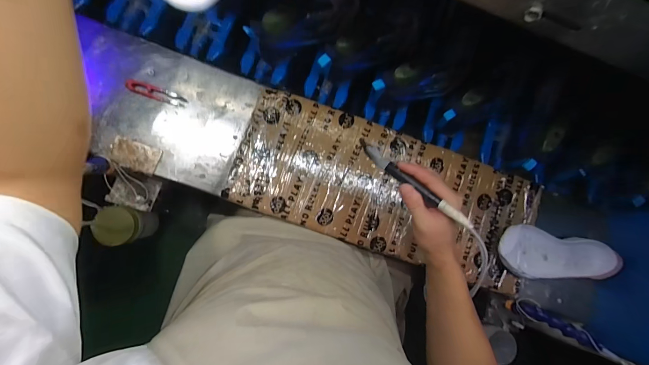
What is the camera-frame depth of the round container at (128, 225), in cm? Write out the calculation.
Edge pixels: (89, 225), (158, 225)
Real size parallel to the image plane ≈ 14.1 cm
Size in the image = 158 − 89 = 69 px
Focal length ≈ 300 px
Depth = focal length × real size / size in the image = 300 × 14.1 / 69 = 61.3 cm
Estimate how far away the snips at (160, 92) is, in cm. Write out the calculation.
Edge pixels: (125, 82), (186, 103)
Real size parallel to the image plane ≈ 12.3 cm
Size in the image = √((186 − 125)² + (103 − 82)²) = 65 px
Depth = focal length × real size / size in the image = 300 × 12.3 / 65 = 56.8 cm
